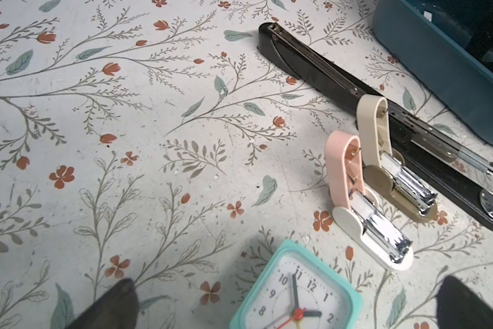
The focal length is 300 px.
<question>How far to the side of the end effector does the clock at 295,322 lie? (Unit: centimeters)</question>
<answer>right 0.7 cm</answer>
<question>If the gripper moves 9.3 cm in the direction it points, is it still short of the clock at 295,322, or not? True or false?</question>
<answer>false</answer>
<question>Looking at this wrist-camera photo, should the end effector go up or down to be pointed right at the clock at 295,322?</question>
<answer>down</answer>
